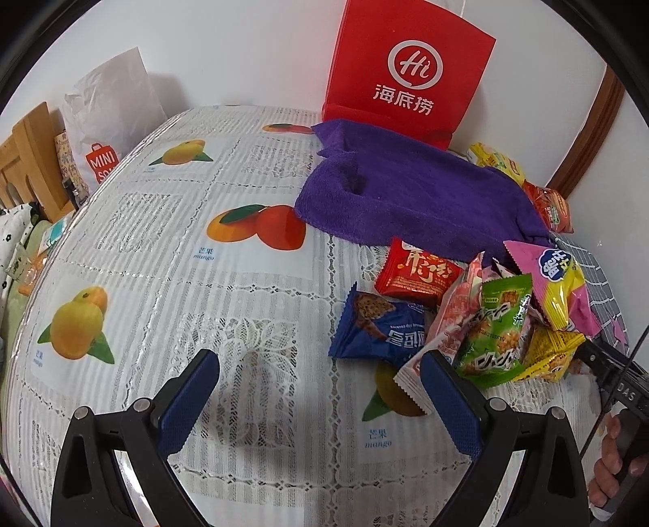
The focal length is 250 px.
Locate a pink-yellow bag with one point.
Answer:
(559, 279)

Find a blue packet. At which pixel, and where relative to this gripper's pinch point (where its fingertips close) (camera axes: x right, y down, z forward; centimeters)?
[377, 330], offset (3.5, -0.4, 1.7)

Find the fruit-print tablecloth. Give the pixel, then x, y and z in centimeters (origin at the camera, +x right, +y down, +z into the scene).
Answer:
(243, 283), at (-5.2, 0.2, 16.5)

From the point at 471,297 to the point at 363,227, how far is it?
0.323ft

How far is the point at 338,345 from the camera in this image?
0.469ft

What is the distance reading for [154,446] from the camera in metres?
0.046

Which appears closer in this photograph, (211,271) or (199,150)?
(211,271)

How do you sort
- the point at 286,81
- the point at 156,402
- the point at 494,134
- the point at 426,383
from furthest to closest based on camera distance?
1. the point at 494,134
2. the point at 286,81
3. the point at 426,383
4. the point at 156,402

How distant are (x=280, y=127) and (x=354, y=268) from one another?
0.287 m

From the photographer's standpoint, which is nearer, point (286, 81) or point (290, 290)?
point (290, 290)

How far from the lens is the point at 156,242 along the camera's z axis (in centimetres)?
17.2

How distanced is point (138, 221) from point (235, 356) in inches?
6.36

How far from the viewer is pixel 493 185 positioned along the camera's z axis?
12.79 inches

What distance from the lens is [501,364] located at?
0.424ft

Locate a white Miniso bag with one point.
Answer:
(106, 121)

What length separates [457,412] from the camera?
0.071 m

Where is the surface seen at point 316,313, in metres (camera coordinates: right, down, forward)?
(-0.002, 0.021, 0.160)

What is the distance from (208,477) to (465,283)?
8.10 inches

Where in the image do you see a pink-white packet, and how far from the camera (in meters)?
[458, 307], 0.152 meters

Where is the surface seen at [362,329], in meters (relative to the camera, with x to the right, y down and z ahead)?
(0.026, 0.030, 0.148)

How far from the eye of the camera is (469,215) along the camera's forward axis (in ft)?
0.890

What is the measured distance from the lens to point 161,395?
0.068m
